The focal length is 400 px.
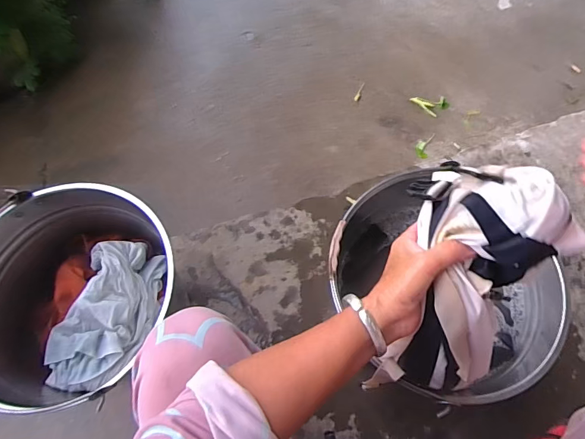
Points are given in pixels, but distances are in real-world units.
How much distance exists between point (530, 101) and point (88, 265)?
1.195m

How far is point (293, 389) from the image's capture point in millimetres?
330

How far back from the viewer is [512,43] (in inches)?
48.80

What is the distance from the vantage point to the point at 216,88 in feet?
3.908

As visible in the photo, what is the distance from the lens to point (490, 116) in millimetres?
1111

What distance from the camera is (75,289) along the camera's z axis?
2.237ft

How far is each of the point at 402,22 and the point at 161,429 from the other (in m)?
1.345

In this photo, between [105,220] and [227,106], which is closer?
[105,220]

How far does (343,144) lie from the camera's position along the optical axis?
3.587 feet

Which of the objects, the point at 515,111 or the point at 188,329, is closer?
the point at 188,329

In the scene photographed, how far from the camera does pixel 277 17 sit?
1311 mm

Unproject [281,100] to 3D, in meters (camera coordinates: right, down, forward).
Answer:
(-0.031, -0.337, 1.126)

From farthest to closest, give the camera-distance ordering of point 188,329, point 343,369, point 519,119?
point 519,119 > point 188,329 > point 343,369

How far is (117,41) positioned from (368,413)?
1302 mm

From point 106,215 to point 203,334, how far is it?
0.444 m

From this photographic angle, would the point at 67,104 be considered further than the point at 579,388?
Yes

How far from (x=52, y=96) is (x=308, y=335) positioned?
125.6 centimetres

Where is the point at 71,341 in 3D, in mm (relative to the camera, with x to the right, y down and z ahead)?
(-351, 194, 633)

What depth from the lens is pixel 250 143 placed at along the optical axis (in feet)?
3.520

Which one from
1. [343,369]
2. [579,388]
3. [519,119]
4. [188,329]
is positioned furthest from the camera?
[519,119]

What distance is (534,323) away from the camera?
23.18 inches

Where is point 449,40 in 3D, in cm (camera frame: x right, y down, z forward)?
(48.8, -55.5, 123.8)

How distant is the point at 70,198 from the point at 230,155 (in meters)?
0.462
